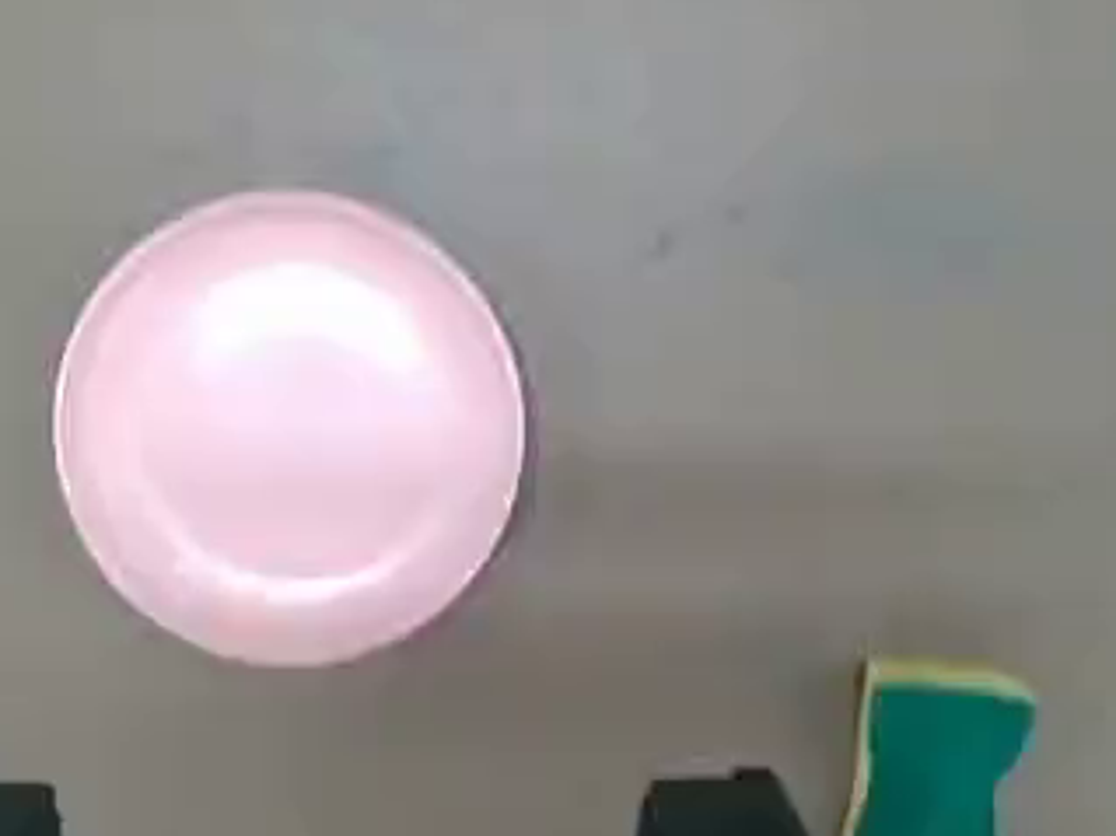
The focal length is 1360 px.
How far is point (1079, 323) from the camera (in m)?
0.574
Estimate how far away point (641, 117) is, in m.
0.576
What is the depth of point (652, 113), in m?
0.576
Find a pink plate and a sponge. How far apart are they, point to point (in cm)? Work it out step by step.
Pink plate: at (288, 414), depth ≈ 58.9 cm
Sponge: at (942, 729), depth ≈ 55.7 cm
Offset in the image plane ≈ 30.2 cm
Depth offset = 58.9 − 55.7 = 3.2 cm
Total distance = √(offset in the image plane² + depth offset²) = √(30.2² + 3.2²) = 30.4 cm
